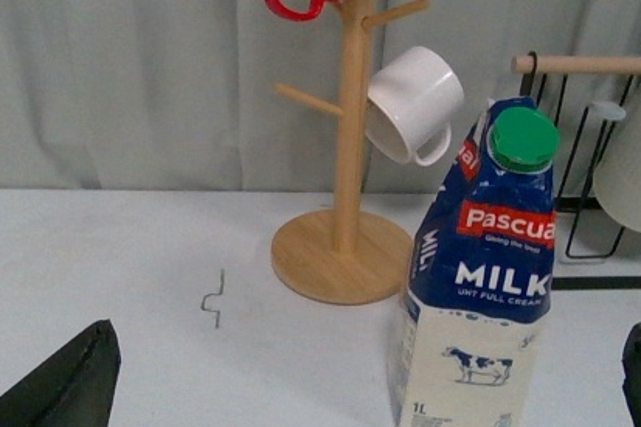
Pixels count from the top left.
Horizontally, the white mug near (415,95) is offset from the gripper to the right.
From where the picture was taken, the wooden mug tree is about 526 millimetres away.
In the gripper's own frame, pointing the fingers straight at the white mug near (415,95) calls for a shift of 77 millimetres right and 98 millimetres down.
